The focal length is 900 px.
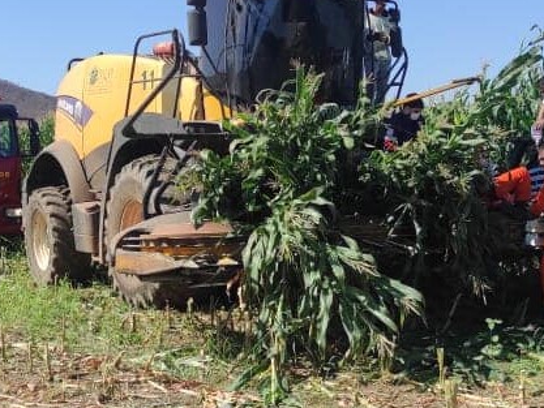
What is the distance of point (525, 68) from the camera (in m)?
6.64

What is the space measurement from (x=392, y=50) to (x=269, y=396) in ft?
12.2

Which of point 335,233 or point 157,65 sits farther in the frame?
point 157,65

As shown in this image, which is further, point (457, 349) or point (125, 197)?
point (125, 197)

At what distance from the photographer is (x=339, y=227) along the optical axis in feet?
20.4

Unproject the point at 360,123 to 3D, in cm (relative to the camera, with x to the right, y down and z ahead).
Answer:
(64, -58, 640)

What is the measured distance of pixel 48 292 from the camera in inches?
366

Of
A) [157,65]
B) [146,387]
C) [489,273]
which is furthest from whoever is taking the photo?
[157,65]

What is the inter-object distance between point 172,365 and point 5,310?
271 cm

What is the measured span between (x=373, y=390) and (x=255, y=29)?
10.9 ft

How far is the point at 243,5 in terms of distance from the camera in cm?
754

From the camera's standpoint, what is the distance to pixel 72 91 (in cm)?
1047

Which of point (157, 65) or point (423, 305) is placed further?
point (157, 65)

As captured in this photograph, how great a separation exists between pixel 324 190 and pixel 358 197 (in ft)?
1.96

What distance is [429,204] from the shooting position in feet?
21.3

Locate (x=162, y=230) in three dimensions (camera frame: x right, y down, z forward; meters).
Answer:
(-0.77, 0.18, 6.41)

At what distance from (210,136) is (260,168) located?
1.06 meters

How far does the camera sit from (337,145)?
619 centimetres

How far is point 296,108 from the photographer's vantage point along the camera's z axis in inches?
246

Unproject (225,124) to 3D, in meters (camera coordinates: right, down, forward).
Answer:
(-0.34, -0.58, 6.54)

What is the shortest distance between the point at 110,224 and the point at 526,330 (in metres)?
3.62

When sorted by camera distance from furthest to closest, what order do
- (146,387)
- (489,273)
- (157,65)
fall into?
(157,65) > (489,273) > (146,387)

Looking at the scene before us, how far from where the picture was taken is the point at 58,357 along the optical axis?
6.75 m
